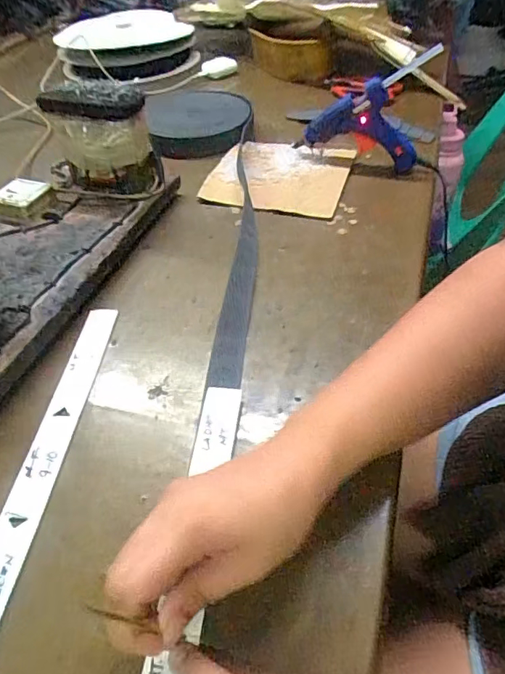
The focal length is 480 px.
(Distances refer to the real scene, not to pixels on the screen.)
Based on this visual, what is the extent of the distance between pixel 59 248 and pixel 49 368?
0.420 feet

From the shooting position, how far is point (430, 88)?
782 millimetres

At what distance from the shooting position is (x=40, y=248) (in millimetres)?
451

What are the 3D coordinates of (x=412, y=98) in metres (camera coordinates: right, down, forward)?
(0.260, -0.387, 0.772)

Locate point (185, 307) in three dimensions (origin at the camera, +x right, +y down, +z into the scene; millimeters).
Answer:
(-60, -26, 426)

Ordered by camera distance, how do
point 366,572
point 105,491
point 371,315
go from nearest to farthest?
point 366,572
point 105,491
point 371,315

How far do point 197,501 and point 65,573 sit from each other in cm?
10.9

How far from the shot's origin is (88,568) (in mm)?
272

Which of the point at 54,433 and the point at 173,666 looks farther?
the point at 54,433

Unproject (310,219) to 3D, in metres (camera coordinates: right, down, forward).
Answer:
(0.062, -0.126, 0.512)

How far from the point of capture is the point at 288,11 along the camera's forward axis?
0.801 metres

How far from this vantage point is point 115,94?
1.472 ft

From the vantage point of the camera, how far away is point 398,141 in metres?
0.602

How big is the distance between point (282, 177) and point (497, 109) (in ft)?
2.071

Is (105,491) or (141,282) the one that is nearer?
(105,491)

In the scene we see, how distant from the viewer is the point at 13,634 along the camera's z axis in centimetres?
24.9

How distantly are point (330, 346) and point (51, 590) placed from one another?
0.251 metres

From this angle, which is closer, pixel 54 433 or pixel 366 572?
pixel 366 572

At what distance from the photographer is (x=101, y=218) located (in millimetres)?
486

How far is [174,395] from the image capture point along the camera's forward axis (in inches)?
13.97

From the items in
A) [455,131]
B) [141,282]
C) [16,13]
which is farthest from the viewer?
[16,13]

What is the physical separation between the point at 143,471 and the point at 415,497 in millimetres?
247

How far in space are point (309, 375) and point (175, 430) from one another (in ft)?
0.357
